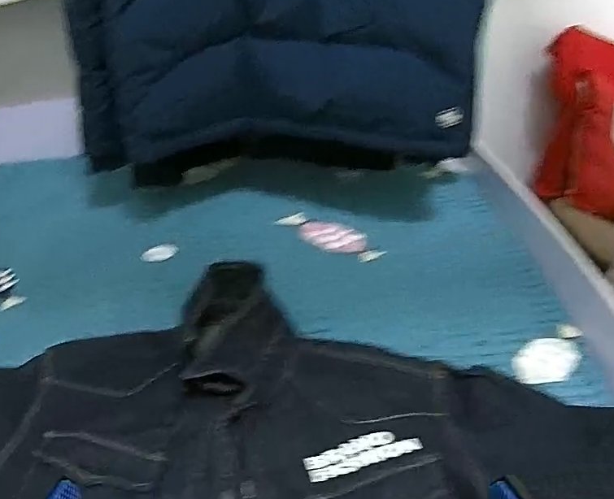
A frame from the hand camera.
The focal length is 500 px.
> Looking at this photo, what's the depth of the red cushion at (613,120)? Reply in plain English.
The red cushion at (613,120) sits about 91.5 centimetres away.
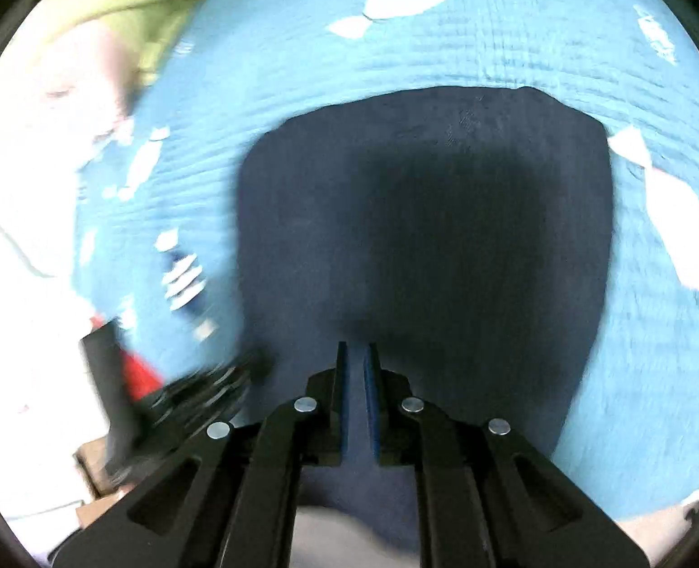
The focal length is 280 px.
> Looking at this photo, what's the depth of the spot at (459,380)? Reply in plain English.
The spot at (459,380) sits about 12.1 centimetres away.
